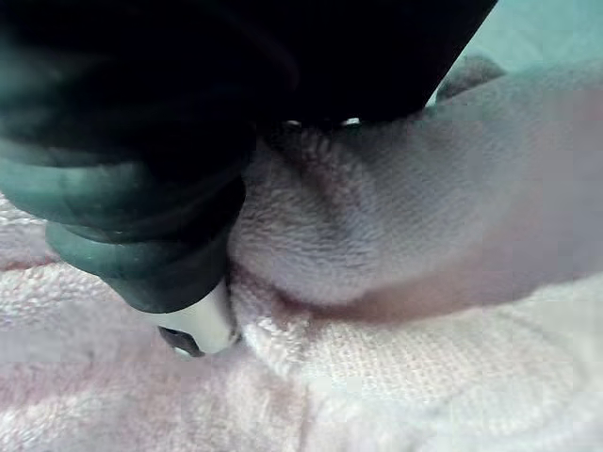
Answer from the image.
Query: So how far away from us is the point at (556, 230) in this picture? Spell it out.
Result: Thirteen centimetres.
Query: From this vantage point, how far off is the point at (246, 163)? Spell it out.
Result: Six centimetres.
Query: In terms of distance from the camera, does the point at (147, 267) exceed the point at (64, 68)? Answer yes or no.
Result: Yes.
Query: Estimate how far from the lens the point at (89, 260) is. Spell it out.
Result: Six centimetres.
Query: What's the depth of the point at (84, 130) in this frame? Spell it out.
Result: Four centimetres.
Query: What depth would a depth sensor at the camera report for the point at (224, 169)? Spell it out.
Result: Six centimetres.
